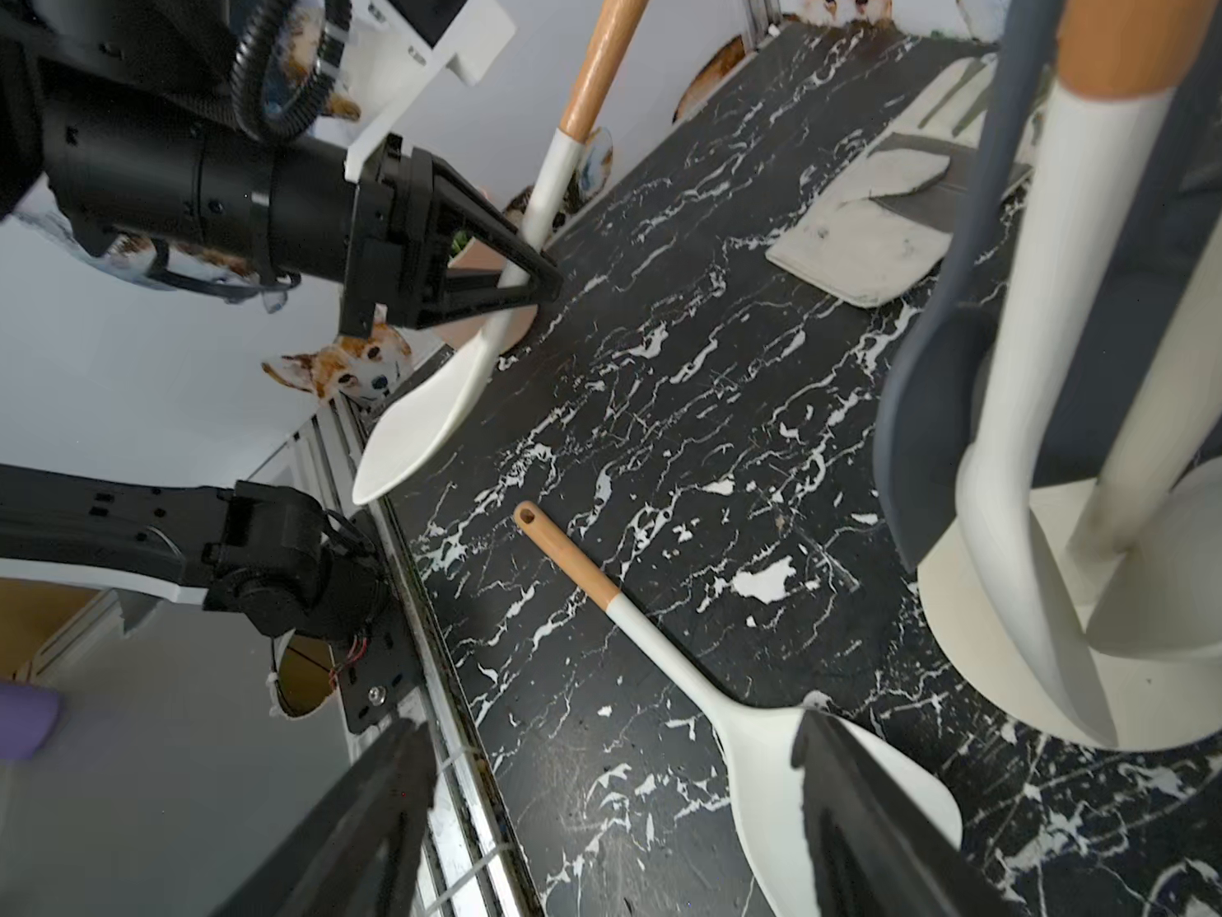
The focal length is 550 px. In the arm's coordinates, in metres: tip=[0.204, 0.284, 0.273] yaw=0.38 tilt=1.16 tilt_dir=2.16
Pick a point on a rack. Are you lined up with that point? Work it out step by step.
Rack: pixel (1183, 692)
Spot straight below the gripper: (831, 837)
Gap right in the image: about 0.166 m
Gap up in the image: about 0.048 m
Image right, in the arm's axes = (cos(yaw), sin(yaw)) = (cos(0.38), sin(0.38)) = (0.929, 0.371)
Image up, in the arm's axes = (-sin(yaw), cos(yaw)) = (-0.371, 0.929)
Move = gap right * image right + gap up * image up = 0.166 * (0.929, 0.371) + 0.048 * (-0.371, 0.929) = (0.136, 0.106) m
Target = tip + move = (0.204, 0.284) + (0.136, 0.106) = (0.340, 0.390) m
Length of the move = sqrt(0.136^2 + 0.106^2) = 0.172 m
Lined up (within 0.02 m)? 0.172 >= 0.02, so no
